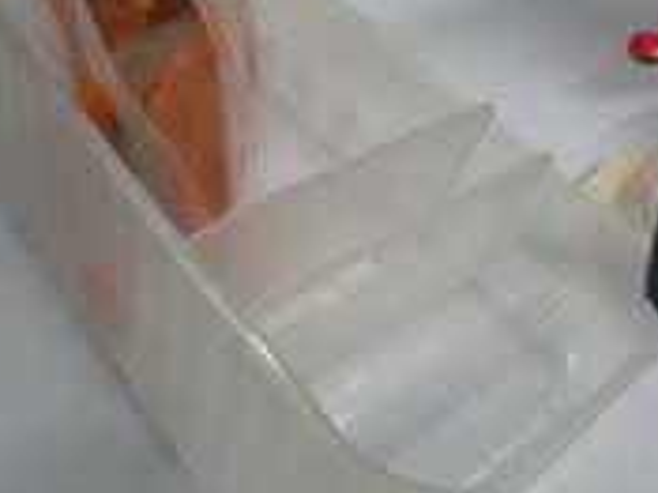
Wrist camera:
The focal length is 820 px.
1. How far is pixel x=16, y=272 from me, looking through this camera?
25.3 centimetres
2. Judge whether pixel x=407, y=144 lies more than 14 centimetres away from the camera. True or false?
true
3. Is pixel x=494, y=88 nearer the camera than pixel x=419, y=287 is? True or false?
false
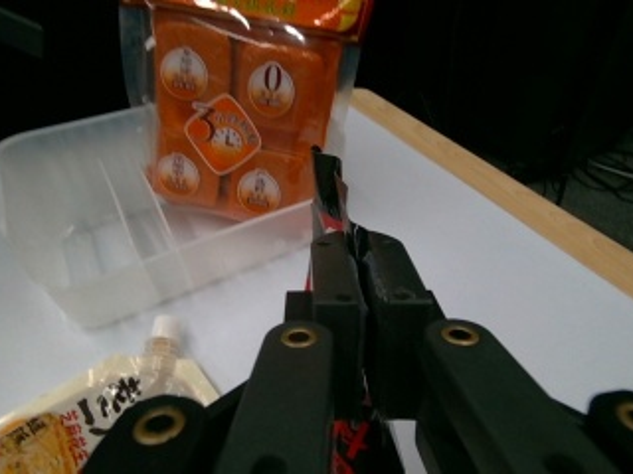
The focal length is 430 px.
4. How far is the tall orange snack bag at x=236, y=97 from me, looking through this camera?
32.0 centimetres
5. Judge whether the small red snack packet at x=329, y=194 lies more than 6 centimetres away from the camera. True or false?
true
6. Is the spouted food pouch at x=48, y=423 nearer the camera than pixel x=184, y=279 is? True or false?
true
